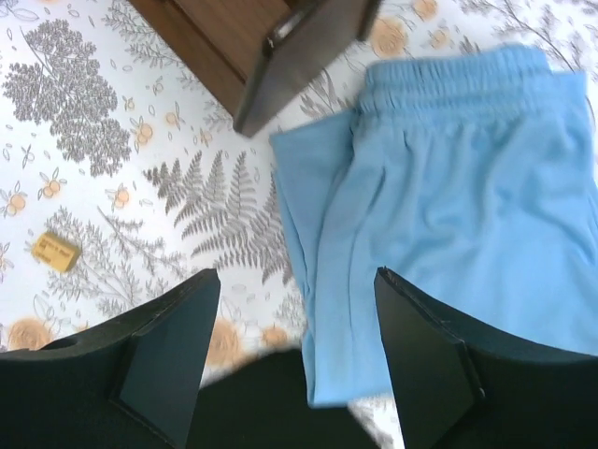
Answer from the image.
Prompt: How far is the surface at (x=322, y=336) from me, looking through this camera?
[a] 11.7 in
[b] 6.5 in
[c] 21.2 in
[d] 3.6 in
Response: [a] 11.7 in

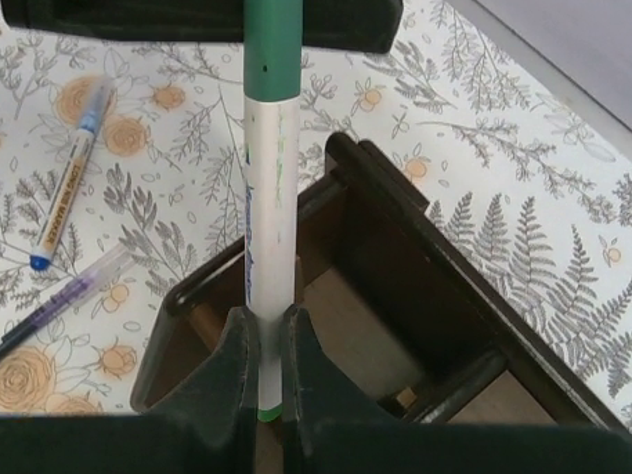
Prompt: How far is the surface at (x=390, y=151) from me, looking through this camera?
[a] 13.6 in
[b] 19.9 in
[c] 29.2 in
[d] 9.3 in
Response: [a] 13.6 in

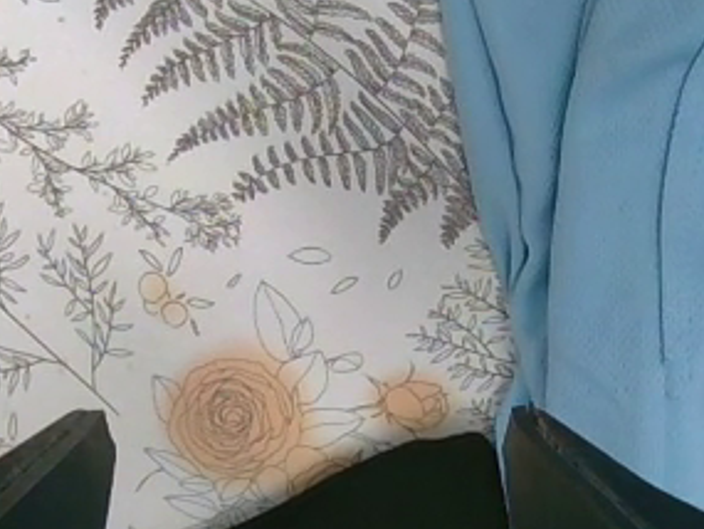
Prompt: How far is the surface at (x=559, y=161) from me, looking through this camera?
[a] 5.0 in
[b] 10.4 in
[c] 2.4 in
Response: [b] 10.4 in

